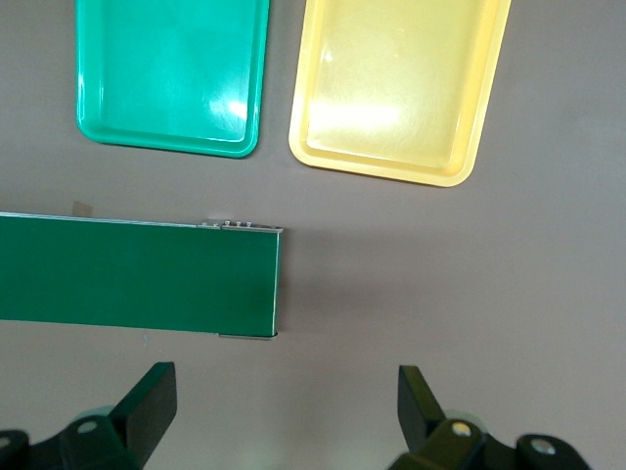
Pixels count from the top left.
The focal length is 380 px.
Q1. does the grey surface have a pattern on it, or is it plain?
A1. plain, with a few faint smudges

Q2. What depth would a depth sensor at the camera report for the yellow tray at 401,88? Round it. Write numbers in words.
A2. fifty-four centimetres

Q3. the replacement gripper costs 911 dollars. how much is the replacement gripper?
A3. 911 dollars

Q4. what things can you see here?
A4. two trays, a long green object and black gripper fingers

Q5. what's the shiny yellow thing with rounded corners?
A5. it looks like a shallow plastic tray.

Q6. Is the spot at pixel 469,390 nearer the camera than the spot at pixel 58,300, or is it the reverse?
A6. the spot at pixel 58,300

